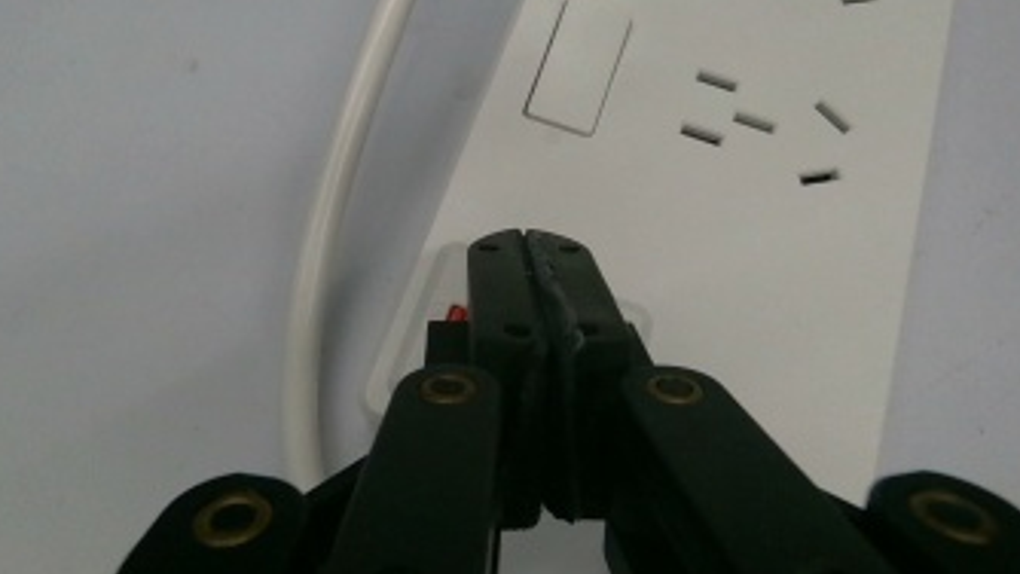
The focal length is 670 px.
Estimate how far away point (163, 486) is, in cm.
12.7
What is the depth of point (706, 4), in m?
0.134
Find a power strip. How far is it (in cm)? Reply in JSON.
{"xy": [700, 132], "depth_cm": 12.5}
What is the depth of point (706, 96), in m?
0.127
